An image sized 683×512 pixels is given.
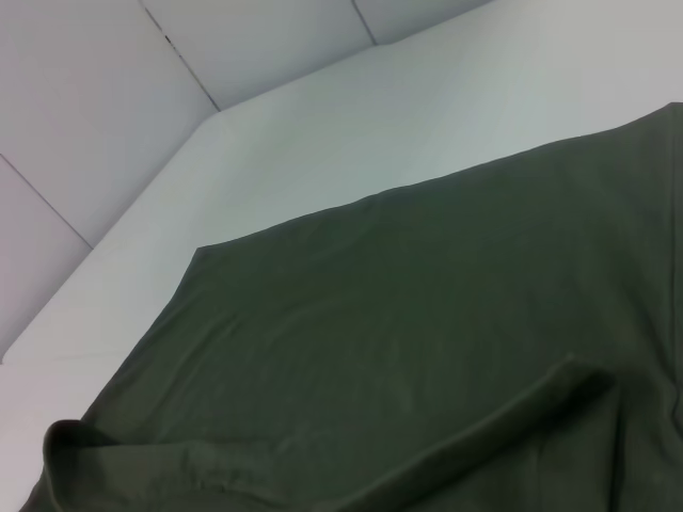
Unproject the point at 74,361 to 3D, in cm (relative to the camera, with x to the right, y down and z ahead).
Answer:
(-31.2, 11.7, 74.4)

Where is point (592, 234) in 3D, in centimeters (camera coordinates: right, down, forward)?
(16.3, -1.6, 43.4)

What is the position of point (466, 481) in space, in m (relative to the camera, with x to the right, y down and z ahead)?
(0.063, 0.118, 0.343)

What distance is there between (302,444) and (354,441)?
43 millimetres

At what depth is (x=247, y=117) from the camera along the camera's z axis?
110.3cm

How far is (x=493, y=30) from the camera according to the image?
2.619 ft

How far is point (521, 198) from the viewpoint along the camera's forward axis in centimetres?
50.7

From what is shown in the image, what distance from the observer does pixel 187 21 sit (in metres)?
1.111

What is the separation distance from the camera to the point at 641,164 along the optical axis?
0.461 m

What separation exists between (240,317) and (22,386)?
0.339 m

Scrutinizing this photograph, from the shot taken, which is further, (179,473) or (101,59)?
(101,59)

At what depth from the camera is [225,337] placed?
1.953 ft

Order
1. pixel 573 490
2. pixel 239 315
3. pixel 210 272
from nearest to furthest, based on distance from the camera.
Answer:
pixel 573 490 → pixel 239 315 → pixel 210 272

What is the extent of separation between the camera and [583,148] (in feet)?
1.686

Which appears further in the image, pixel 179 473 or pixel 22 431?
pixel 22 431

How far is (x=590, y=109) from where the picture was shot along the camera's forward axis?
0.551 m

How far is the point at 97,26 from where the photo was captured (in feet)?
3.493

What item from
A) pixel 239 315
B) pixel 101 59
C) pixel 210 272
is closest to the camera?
pixel 239 315

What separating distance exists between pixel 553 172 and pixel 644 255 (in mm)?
133

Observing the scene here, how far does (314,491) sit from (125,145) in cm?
85.0

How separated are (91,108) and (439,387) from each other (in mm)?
861

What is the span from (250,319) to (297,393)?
13.7 centimetres

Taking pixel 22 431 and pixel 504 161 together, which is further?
pixel 22 431
